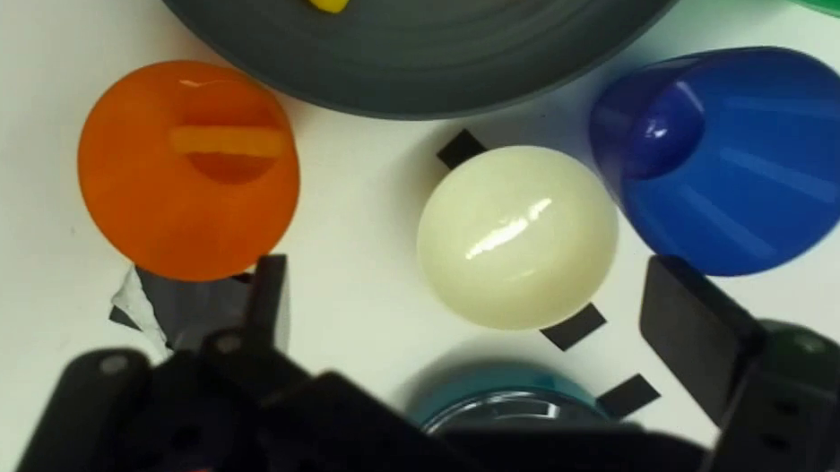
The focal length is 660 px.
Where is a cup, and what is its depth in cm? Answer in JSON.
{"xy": [729, 128], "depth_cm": 28.6}
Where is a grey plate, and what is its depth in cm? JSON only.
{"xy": [429, 52], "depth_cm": 28.1}
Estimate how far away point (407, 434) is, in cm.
8.7
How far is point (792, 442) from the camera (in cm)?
8.4
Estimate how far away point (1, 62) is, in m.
0.297
